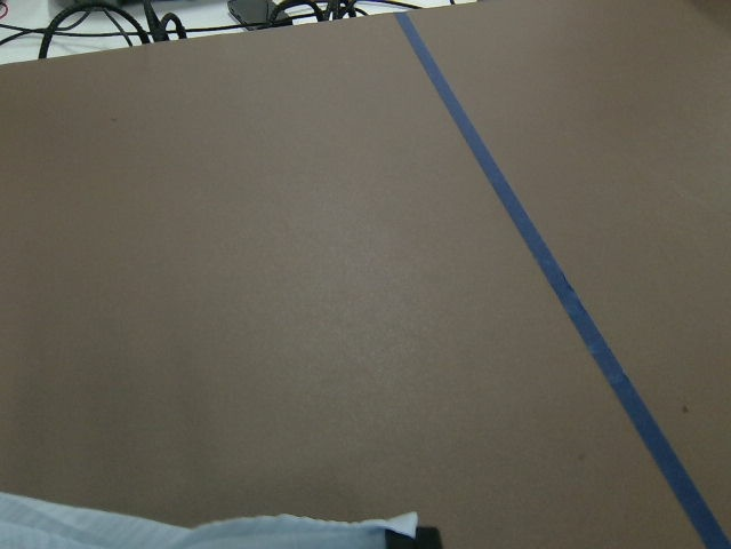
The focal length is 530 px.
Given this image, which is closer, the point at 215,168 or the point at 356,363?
the point at 356,363

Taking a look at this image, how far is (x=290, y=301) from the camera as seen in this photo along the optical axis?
0.26m

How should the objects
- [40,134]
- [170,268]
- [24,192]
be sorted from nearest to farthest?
[170,268], [24,192], [40,134]

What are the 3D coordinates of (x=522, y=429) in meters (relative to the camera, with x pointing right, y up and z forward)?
(0.067, -0.067, 0.226)

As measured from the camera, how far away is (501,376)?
24.0 cm

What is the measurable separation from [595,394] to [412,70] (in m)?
0.25

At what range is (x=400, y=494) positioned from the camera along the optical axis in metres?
0.21

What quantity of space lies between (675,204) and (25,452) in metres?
0.35

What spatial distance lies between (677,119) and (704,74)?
0.216ft

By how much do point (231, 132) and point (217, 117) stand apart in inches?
0.69

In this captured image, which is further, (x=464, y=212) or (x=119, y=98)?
(x=119, y=98)

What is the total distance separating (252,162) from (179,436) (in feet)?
0.54

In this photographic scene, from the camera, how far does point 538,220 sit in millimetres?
296

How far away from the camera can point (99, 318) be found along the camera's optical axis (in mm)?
250

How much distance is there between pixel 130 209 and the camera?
11.43 inches

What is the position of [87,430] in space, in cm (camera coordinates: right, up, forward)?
(-11.6, -6.6, 21.9)

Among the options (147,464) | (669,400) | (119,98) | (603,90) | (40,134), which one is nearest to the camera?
(147,464)

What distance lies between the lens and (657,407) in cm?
23.4

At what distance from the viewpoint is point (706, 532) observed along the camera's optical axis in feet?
0.67

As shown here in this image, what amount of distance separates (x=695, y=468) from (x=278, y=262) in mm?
209

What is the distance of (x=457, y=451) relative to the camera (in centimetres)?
22.0

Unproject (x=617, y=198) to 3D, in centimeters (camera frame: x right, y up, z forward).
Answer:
(14.6, 4.3, 30.8)

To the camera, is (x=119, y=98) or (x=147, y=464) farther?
(x=119, y=98)
